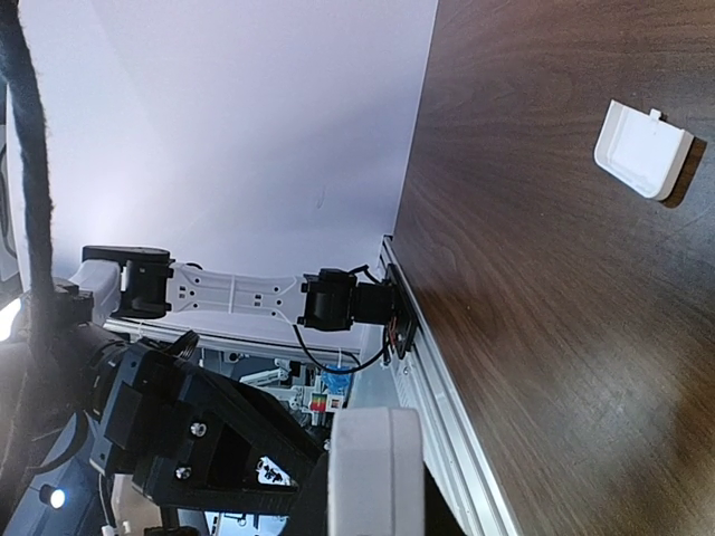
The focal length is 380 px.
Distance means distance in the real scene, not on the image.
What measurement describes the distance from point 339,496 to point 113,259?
47.7 cm

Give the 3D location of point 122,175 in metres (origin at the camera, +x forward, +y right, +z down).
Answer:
(0.665, -0.500, -0.187)

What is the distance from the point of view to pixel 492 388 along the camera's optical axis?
0.277 m

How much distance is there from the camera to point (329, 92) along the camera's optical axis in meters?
0.647

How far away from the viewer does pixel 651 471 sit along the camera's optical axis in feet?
0.379

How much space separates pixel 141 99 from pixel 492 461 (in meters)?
0.803

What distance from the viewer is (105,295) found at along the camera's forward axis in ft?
1.144

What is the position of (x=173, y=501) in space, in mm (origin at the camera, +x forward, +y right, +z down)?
(124, -79, 99)

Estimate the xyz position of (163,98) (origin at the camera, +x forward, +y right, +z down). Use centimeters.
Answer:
(61.8, -38.6, -32.4)

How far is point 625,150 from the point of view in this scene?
6.02 inches

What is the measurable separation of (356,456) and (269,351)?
803 mm

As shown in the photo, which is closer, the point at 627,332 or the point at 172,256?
the point at 627,332

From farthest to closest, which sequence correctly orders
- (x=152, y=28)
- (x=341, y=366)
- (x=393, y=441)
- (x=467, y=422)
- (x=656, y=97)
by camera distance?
(x=341, y=366)
(x=152, y=28)
(x=467, y=422)
(x=656, y=97)
(x=393, y=441)

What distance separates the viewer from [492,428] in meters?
0.264

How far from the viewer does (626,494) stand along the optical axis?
12.5cm

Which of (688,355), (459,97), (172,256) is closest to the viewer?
(688,355)

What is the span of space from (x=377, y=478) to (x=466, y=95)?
1.411 ft

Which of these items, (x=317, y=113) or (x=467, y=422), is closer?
(x=467, y=422)

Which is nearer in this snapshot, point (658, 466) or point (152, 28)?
point (658, 466)

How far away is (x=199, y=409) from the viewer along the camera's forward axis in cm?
14.1

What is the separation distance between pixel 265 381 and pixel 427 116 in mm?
1181

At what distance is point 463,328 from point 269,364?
117.0 centimetres

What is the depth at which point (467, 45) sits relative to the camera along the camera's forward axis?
0.403m
